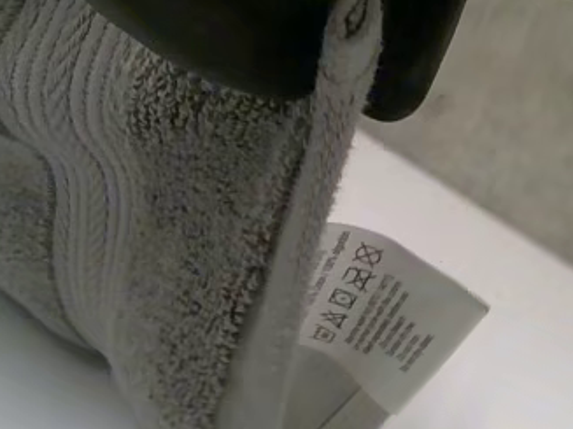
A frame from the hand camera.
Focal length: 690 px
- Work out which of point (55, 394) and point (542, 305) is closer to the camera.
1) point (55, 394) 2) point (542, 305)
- 1
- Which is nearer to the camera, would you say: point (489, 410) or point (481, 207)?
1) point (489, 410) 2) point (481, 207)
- 1
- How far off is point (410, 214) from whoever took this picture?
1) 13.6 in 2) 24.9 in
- 2
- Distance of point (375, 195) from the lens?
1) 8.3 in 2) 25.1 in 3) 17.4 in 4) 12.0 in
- 2
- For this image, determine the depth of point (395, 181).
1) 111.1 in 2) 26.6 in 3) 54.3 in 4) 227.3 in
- 2
